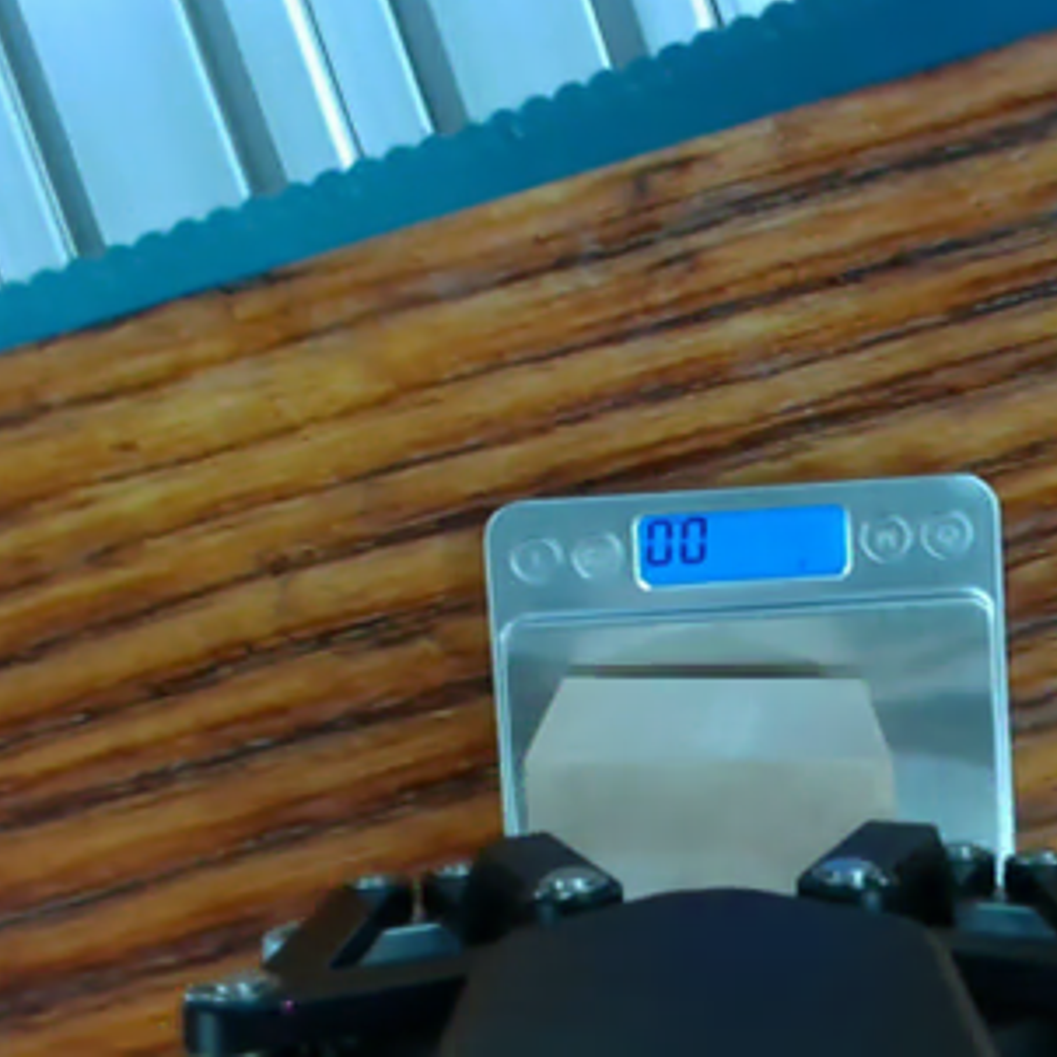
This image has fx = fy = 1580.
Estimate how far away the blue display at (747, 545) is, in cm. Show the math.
Real size: about 4.3 cm
Edges: (639, 551), (849, 540)
Size in pixels = sqrt((849 - 639)^2 + (551 - 540)^2) = 210 px
Distance from the camera = focal length * real size / size in pixels = 1580 * 4.3 / 210 = 32.4 cm
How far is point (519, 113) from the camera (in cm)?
32.7
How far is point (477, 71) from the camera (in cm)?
32.7
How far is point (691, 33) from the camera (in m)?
0.326
